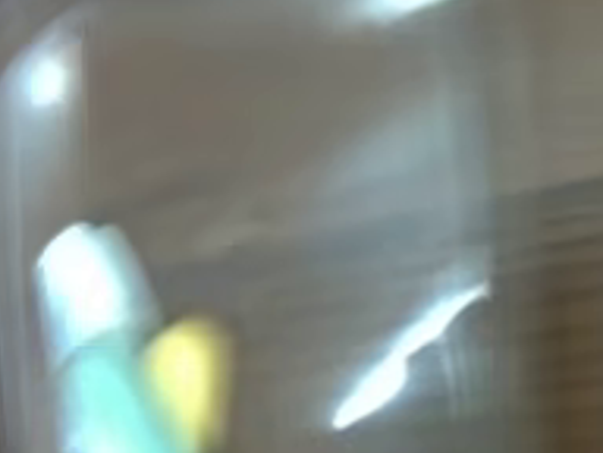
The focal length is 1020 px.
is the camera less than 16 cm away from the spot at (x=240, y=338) No
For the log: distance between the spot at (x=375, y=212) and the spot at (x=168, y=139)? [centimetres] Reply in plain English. Roughly 7.4 cm in a straight line.
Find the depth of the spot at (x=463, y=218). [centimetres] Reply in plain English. About 33.1 cm.
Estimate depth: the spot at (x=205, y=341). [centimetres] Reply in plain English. 34.8 cm from the camera.
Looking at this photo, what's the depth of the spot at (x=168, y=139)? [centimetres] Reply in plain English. The spot at (x=168, y=139) sits about 35.4 cm away.
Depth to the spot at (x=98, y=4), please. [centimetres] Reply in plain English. Close to 35.8 cm.
